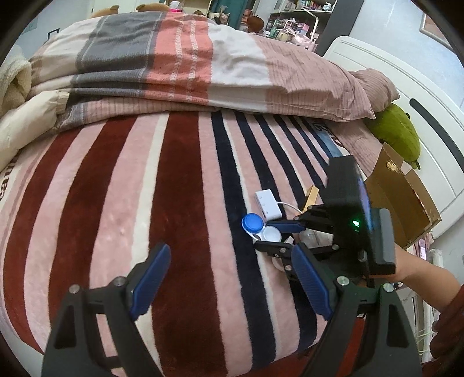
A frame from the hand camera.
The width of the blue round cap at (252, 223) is 3.1 centimeters.
